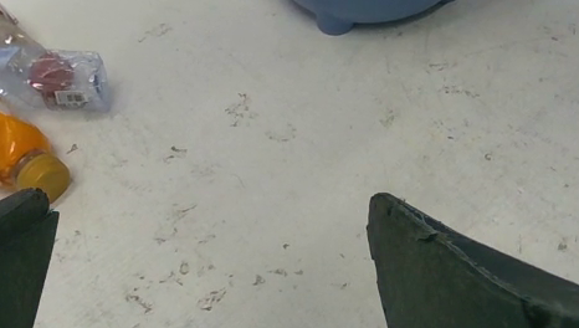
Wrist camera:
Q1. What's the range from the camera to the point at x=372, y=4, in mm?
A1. 482 mm

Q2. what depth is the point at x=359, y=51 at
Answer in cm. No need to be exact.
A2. 51 cm

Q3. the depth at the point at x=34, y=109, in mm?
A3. 485 mm

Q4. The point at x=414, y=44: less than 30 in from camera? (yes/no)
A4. yes

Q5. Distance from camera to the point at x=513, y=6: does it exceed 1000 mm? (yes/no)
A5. no

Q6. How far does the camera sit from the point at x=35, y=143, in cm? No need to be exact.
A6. 42 cm

